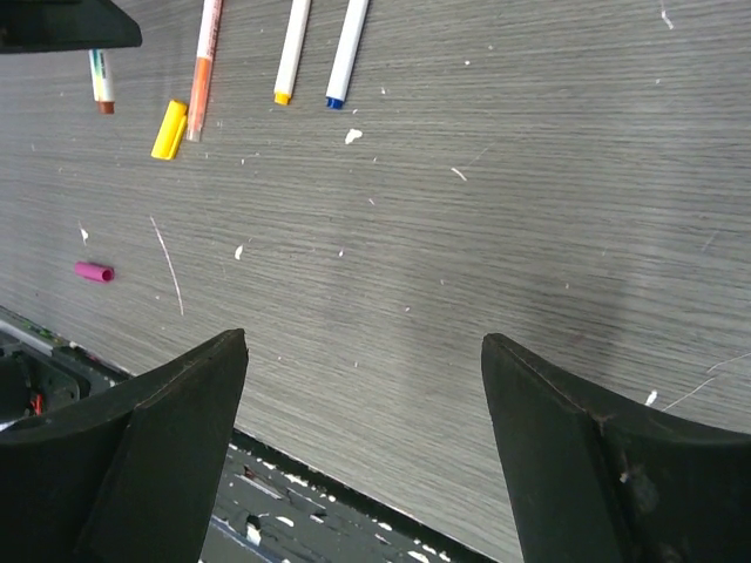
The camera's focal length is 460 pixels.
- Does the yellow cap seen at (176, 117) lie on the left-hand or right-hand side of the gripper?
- left
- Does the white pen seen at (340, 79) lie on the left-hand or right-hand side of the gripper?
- left
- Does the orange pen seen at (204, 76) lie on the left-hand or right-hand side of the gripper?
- left
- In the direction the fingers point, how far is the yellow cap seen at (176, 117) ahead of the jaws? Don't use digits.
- twenty centimetres
